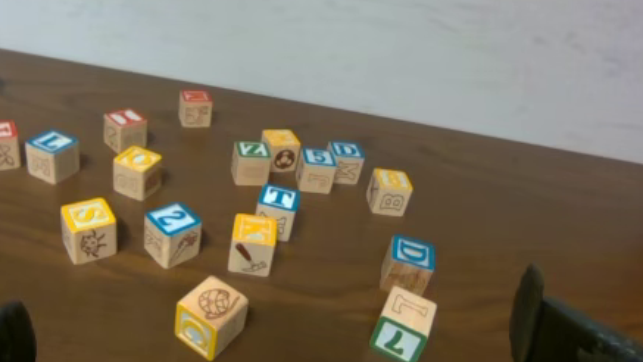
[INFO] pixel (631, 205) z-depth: 0.577 m
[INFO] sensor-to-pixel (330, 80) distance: 0.608 m
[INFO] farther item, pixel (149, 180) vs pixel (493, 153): pixel (493, 153)
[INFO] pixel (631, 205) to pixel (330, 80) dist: 0.373 m
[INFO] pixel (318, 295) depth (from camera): 0.340 m
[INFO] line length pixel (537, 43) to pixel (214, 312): 0.514 m
